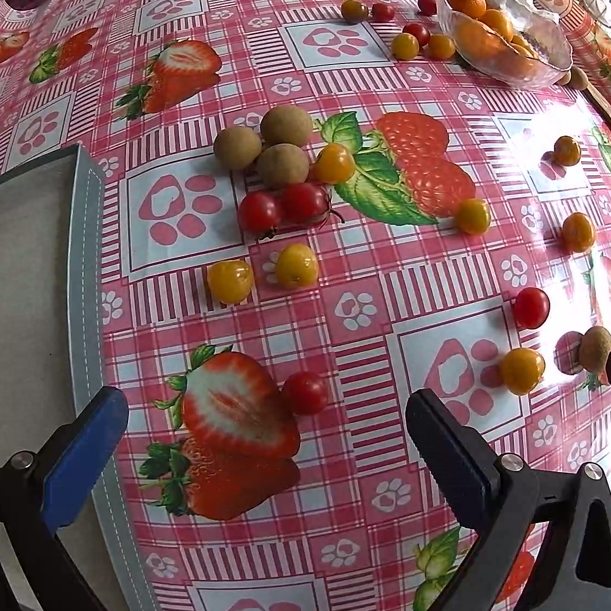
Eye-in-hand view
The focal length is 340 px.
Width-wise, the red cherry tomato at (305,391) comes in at 1.9cm.
